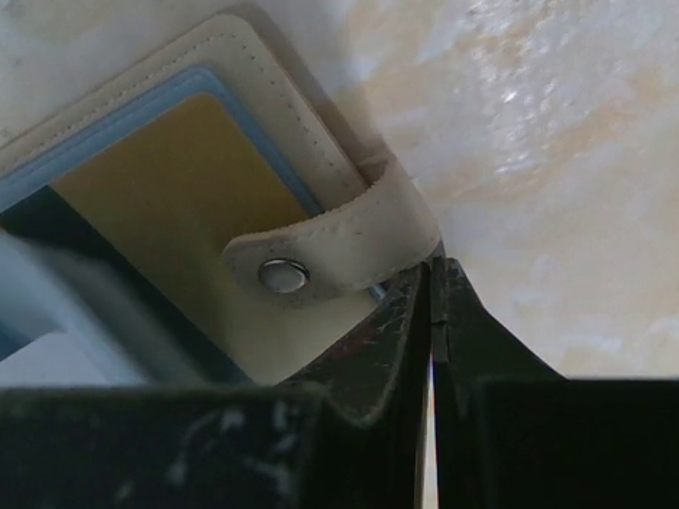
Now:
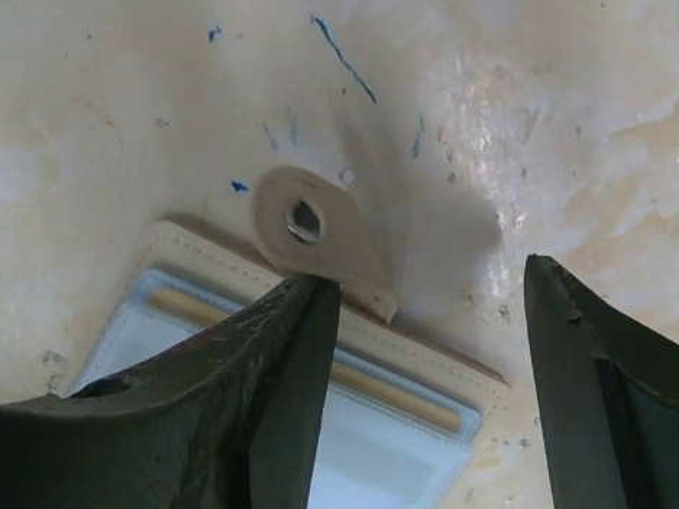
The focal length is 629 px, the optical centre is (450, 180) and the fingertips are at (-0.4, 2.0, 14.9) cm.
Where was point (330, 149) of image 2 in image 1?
out of view
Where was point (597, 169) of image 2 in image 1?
out of view
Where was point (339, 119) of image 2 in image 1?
out of view
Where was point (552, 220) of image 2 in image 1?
[324, 47]
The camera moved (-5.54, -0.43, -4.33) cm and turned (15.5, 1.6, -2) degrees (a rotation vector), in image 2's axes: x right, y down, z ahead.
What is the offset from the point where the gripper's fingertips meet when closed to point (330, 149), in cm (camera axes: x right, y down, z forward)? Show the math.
In image 1: out of view, so can't triangulate
Depth ≈ 15.1 cm
Right of the camera = (x - centre x) * depth / focal length = (330 - 450) * 15.1 / 629 = -2.9 cm
Down from the camera = (y - centre y) * depth / focal length = (149 - 180) * 15.1 / 629 = -0.7 cm
Offset = (right, down, depth) - fingertips = (-2.9, -0.7, 15.1) - (-0.4, 2.0, 14.9) = (-2.5, -2.7, 0.2) cm
Between the fingers? no
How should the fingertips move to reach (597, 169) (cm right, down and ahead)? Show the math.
In image 1: out of view, so can't triangulate
Depth ≈ 16.8 cm
Right of the camera = (x - centre x) * depth / focal length = (597 - 450) * 16.8 / 629 = 3.9 cm
Down from the camera = (y - centre y) * depth / focal length = (169 - 180) * 16.8 / 629 = -0.3 cm
Offset = (right, down, depth) - fingertips = (3.9, -0.3, 16.8) - (-0.4, 2.0, 14.9) = (4.3, -2.3, 1.9) cm
Between the fingers? no
